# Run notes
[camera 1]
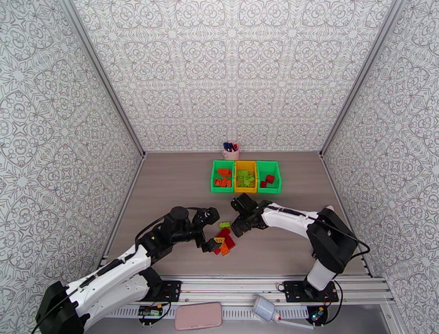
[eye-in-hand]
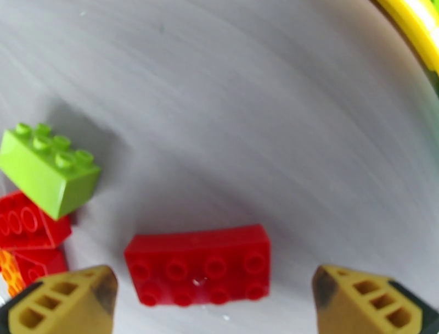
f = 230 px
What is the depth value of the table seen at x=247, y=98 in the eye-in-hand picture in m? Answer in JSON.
{"result_m": 0.099}
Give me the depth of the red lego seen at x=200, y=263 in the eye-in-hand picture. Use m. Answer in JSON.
{"result_m": 0.089}
